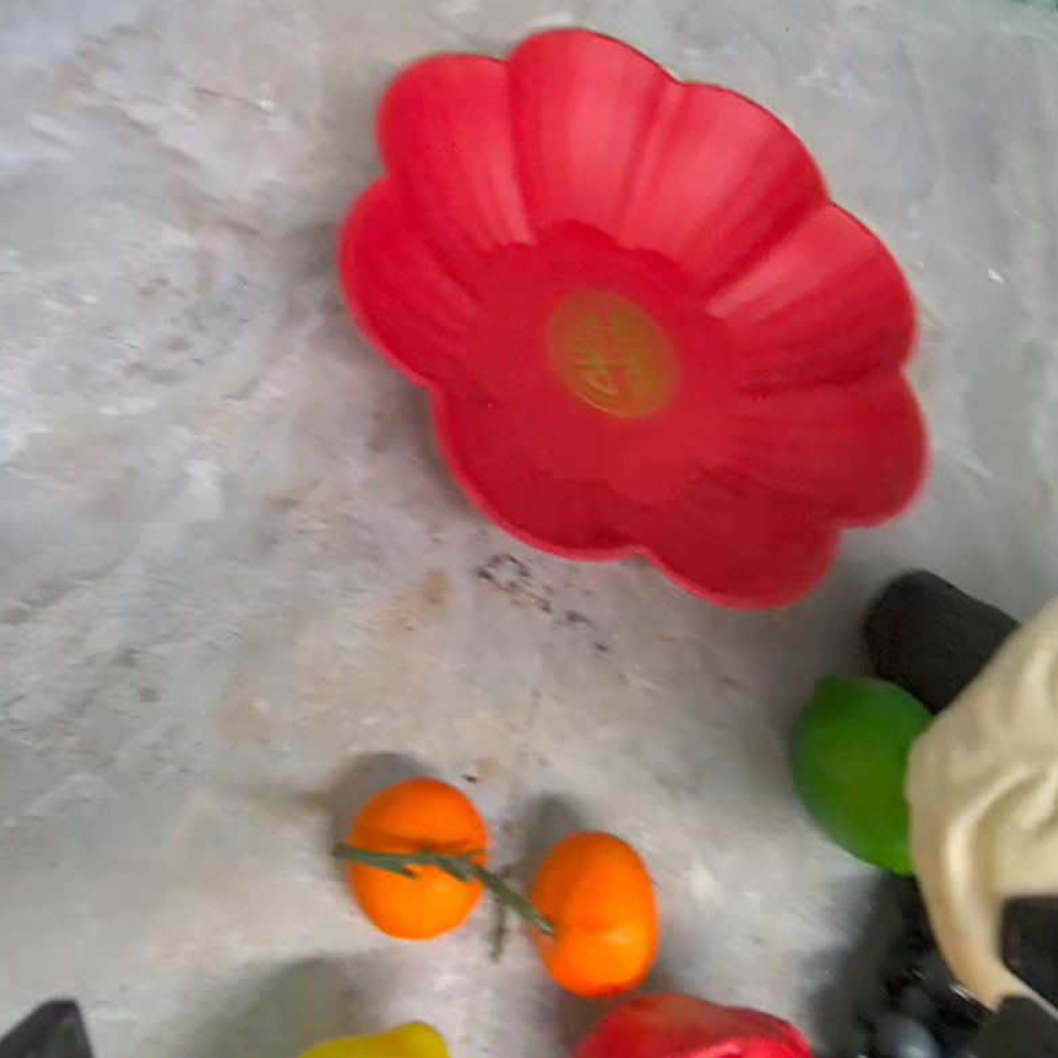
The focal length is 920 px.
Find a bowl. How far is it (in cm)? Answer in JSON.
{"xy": [649, 322], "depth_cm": 41.8}
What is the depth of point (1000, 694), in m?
0.21
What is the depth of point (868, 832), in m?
0.32
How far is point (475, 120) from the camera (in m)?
0.39
